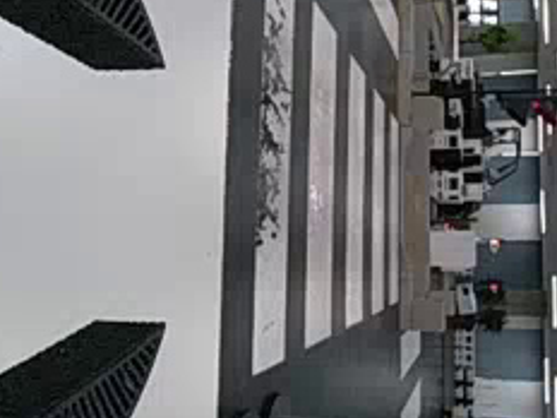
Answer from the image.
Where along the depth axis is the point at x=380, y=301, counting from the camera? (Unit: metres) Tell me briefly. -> Estimated at 5.35 m.
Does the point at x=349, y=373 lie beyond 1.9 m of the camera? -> Yep.
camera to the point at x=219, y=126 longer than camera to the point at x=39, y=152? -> Yep.
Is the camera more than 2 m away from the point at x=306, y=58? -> Yep.
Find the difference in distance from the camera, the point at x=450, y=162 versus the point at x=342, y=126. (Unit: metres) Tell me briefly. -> The point at x=450, y=162 sits 5.00 m further back.
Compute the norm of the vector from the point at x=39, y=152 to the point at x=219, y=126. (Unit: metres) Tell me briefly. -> 0.29 m
